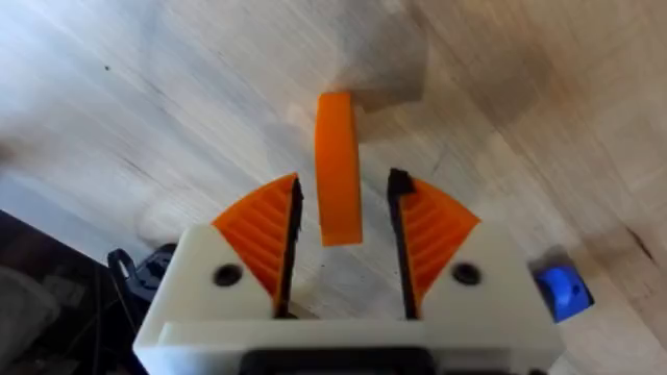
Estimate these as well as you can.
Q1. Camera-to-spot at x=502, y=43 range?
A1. 21.8 centimetres.

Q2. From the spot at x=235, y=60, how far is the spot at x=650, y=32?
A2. 23.7 centimetres.

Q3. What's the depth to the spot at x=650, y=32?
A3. 21.4 centimetres.

